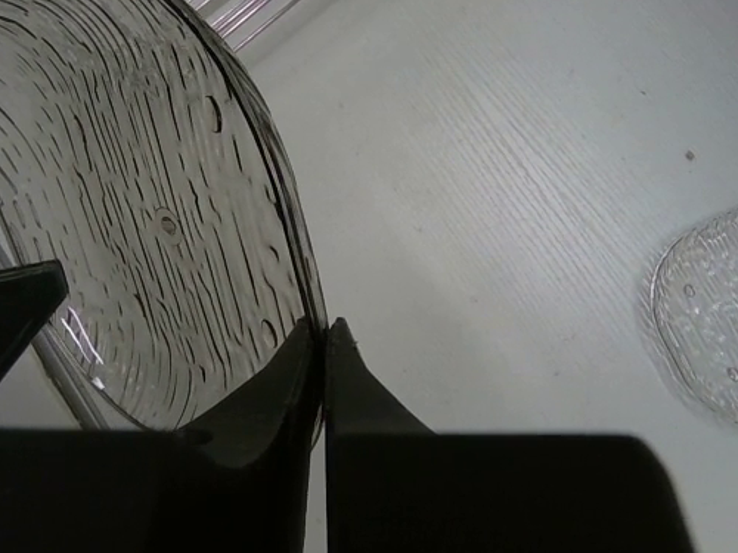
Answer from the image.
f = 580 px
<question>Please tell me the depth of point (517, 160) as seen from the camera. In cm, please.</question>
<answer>about 42.7 cm</answer>
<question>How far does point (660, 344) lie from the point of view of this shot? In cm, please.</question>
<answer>about 40.6 cm</answer>
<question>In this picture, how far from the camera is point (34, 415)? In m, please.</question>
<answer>about 0.468 m</answer>
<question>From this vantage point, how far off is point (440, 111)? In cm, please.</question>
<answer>about 43.7 cm</answer>
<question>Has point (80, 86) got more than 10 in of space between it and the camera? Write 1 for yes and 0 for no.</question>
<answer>0</answer>
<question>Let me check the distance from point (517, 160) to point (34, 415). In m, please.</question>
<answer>about 0.437 m</answer>
